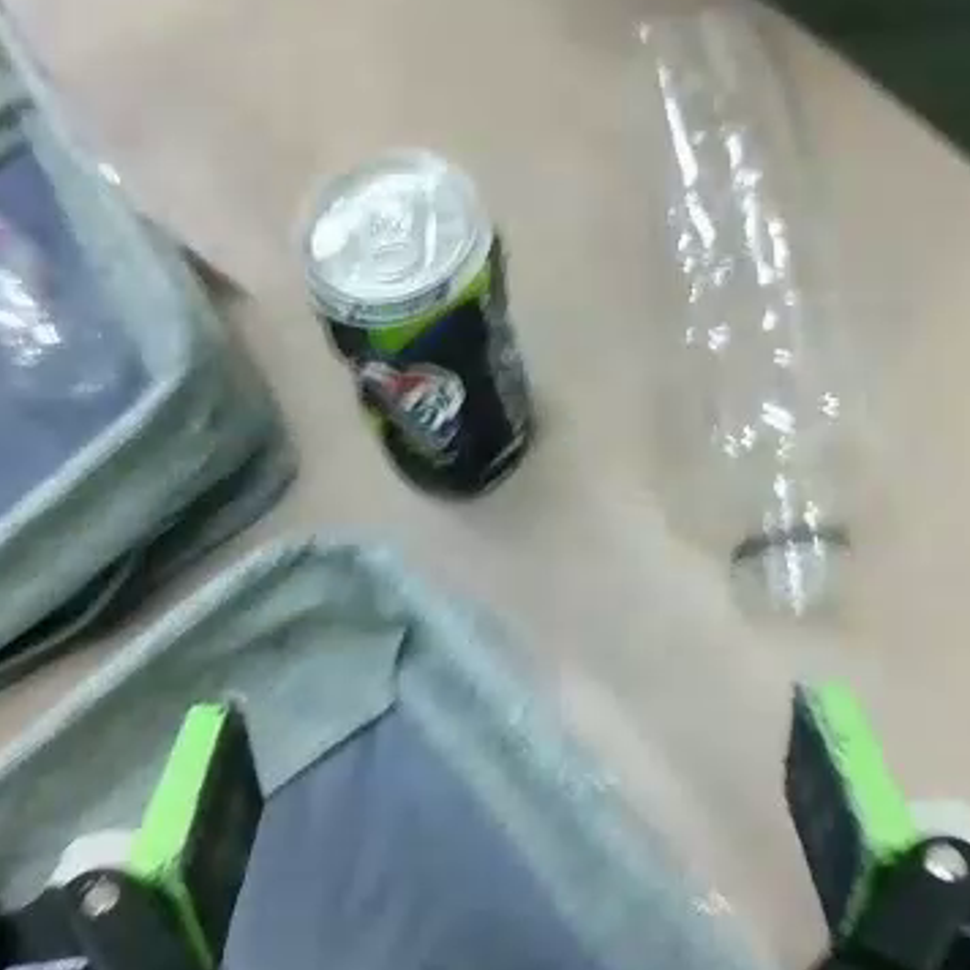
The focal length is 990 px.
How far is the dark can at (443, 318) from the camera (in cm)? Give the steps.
Real size ≈ 5.3 cm
Edge pixels: (346, 364), (506, 289)
Size in pixels = √((506 - 346)² + (364 - 289)²) = 177 px
Distance from the camera = focal length · real size / size in pixels = 990 · 5.3 / 177 = 29.6 cm
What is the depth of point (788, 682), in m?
0.33
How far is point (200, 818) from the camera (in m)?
0.11
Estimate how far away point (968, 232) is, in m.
0.40
